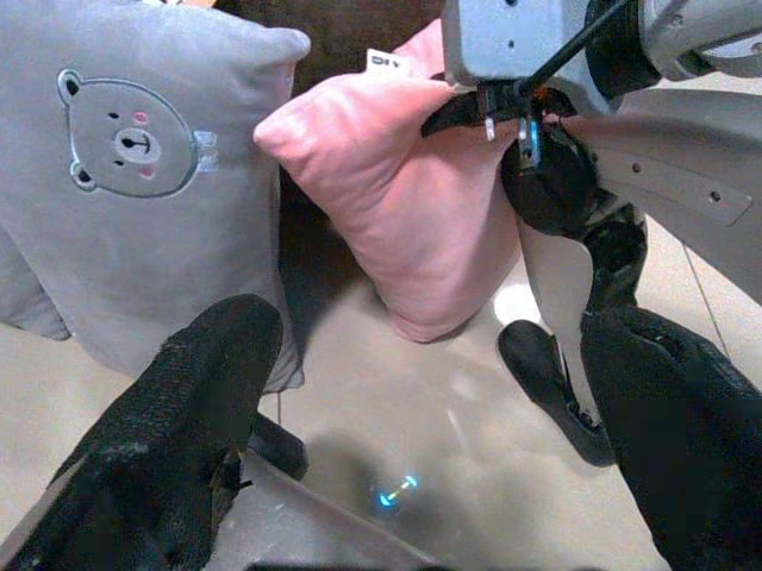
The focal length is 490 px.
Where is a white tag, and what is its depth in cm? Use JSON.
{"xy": [382, 64], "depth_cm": 31.1}
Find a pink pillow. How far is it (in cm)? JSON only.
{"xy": [419, 207], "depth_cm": 39.8}
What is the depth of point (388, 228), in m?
0.415
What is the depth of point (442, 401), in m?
0.661
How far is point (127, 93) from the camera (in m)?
0.292
